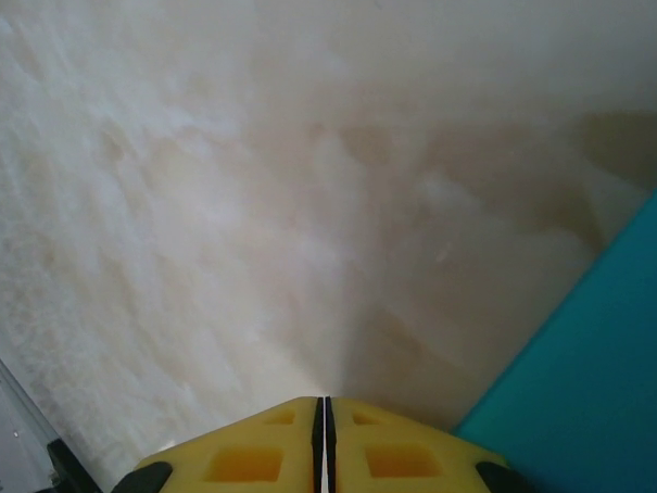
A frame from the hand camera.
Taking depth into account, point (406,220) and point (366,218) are 0.008 m apart.
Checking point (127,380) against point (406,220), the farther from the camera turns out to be point (127,380).
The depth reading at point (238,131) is 0.094 m.
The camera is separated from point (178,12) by 0.095 m.
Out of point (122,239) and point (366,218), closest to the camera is point (366,218).
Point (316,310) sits 0.095 m from the camera.
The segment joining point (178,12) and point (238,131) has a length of 0.030 m.
